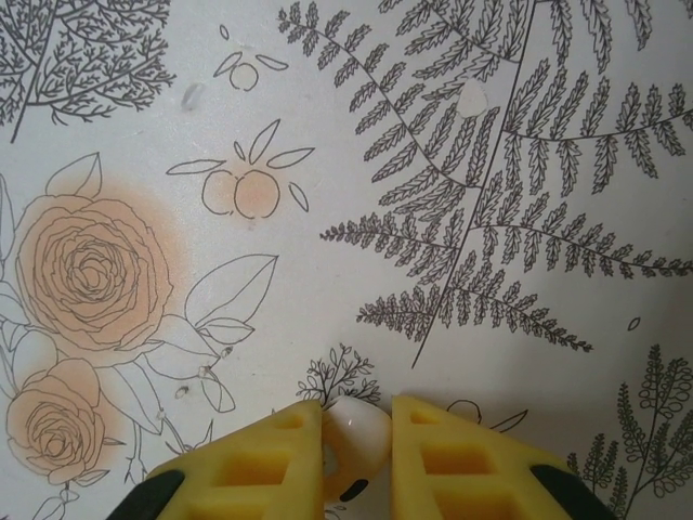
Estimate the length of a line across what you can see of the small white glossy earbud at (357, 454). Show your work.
Physical span ≈ 1.7 cm
Edge pixels: (357, 399), (357, 486)
Span in the image = 486 − 399 = 87 px
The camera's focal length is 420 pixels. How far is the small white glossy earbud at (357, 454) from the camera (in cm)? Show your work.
Depth = focal length × physical span ÷ span in the image = 420 × 1.7 ÷ 87 = 8.2 cm
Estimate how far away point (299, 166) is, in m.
0.089
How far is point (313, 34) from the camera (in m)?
0.086
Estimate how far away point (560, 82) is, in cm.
8.2
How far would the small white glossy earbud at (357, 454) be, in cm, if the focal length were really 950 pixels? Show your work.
Depth = focal length × physical span ÷ span in the image = 950 × 1.7 ÷ 87 = 18.6 cm
